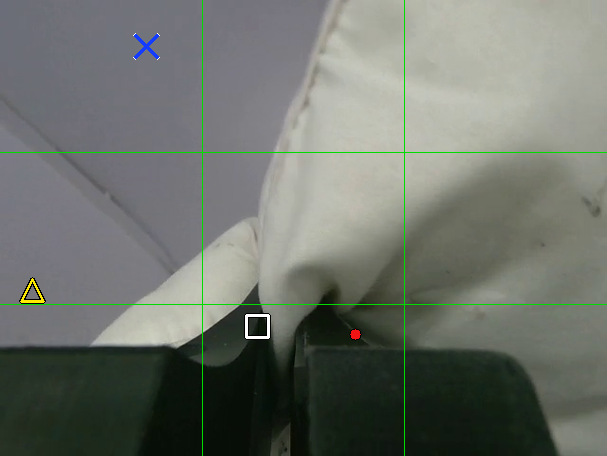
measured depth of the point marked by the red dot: 8 centimetres
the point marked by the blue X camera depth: 46 centimetres
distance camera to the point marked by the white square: 9 centimetres
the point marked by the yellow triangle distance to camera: 47 centimetres
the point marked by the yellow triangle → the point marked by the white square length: 51 centimetres
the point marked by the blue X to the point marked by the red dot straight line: 50 centimetres
